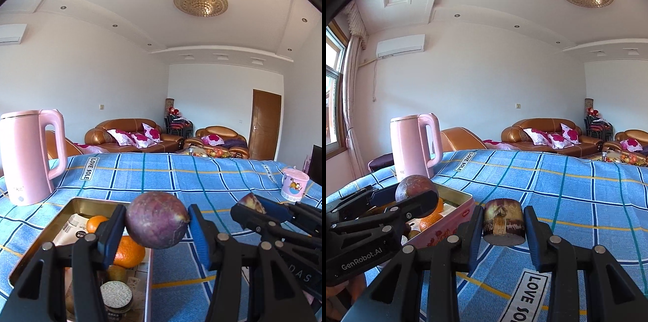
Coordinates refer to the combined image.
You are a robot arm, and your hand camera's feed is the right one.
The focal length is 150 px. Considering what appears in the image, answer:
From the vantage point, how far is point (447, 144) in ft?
4.270

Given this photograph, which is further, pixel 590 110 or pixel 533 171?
pixel 590 110

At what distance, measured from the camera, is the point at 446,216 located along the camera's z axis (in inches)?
8.16

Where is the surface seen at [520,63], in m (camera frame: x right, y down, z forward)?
(0.600, -1.937, 2.514)

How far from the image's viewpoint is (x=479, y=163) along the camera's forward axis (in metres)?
0.471

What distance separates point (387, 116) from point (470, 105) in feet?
4.424

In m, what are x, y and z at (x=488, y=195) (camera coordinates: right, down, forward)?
(0.002, 0.078, 0.343)

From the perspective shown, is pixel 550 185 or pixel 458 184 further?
pixel 458 184

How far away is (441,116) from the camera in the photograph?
2.236 metres

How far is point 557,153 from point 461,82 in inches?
73.66

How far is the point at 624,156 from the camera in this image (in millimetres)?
1325

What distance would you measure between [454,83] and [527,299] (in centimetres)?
256.0

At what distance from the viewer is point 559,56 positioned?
2.803 m

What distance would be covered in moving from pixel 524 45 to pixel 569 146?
2264 millimetres

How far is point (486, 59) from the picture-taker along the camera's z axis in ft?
7.425

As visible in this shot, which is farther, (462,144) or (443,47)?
(443,47)

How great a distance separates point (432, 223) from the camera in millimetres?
208

